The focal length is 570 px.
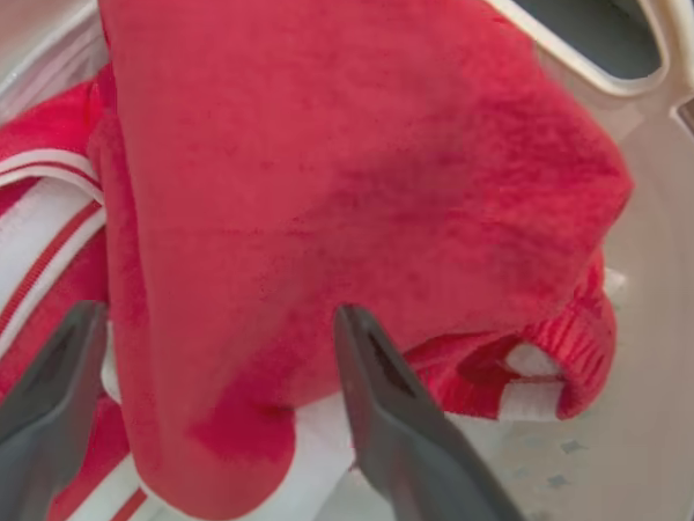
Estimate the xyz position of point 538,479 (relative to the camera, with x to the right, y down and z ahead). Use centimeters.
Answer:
(5.9, 7.0, 19.4)

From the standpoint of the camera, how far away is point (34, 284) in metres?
0.13

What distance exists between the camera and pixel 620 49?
1.204 ft

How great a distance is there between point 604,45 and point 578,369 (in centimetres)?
25.3

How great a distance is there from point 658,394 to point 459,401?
5.5cm

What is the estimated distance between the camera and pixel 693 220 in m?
0.20

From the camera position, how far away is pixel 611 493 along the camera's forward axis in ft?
0.57

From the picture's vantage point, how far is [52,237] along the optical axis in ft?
0.45

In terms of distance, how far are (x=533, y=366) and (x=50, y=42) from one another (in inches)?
7.14

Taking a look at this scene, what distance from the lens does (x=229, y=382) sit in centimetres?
13.2

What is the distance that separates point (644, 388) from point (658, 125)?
0.08m

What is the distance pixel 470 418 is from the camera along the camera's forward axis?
0.20 metres

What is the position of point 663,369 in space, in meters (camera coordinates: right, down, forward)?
(0.091, 0.032, 0.189)

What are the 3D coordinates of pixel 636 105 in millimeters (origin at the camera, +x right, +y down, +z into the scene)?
(87, -47, 202)

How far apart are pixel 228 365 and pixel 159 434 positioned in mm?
23

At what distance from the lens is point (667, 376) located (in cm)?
18.6

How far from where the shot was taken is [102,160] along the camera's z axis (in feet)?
0.45
